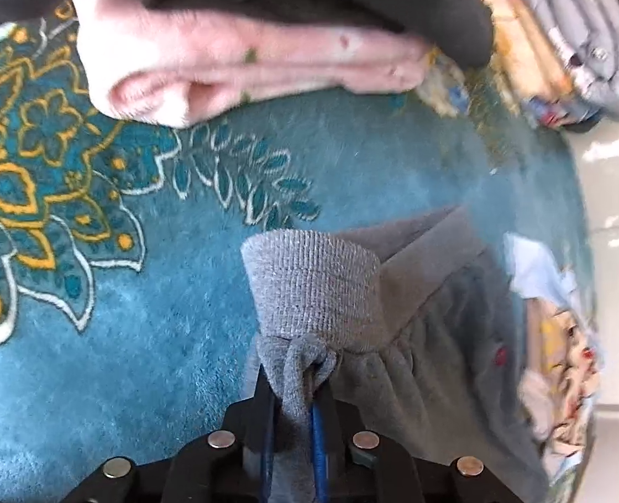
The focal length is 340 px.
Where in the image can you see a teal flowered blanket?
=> [116, 315]
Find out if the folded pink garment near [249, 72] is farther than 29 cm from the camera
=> nope
